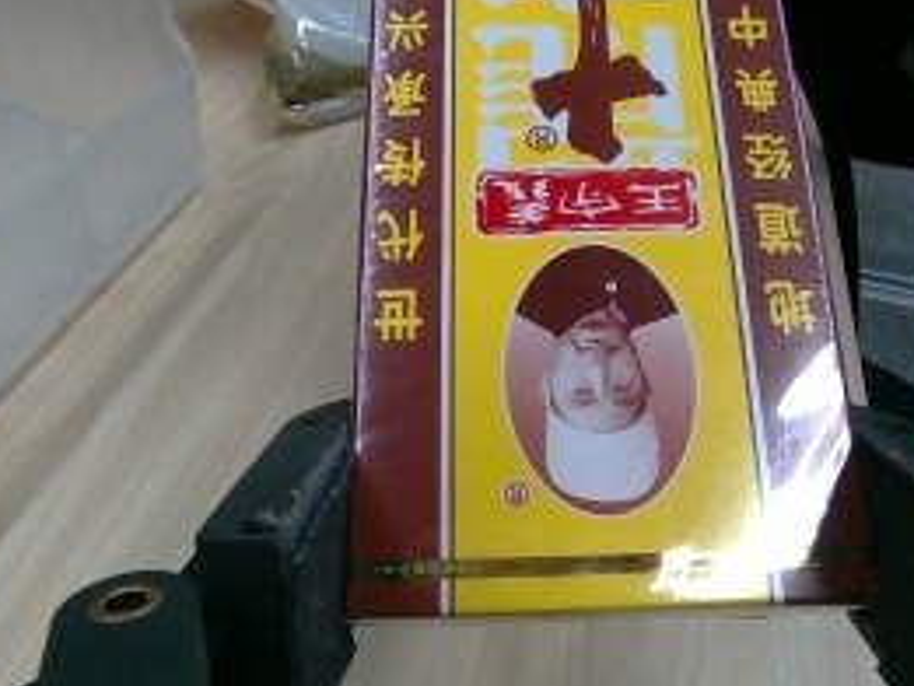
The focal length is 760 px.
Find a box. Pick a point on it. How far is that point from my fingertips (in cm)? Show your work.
Where the fingertips would meet: pixel (594, 457), depth ≈ 11.4 cm
Box: pixel (604, 467), depth ≈ 8.9 cm
Forward = object depth - fingertip depth = 8.9 - 11.4 = -2.5 cm
Right of the fingertips ≈ -0.1 cm
Down from the fingertips ≈ 0.0 cm
Distance = √(forward² + right² + down²) = √((-2.5)² + (-0.1)² + 0.0²) = 2.5 cm
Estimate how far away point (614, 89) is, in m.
0.108
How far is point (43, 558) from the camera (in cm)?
19.0
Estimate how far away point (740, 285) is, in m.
0.096
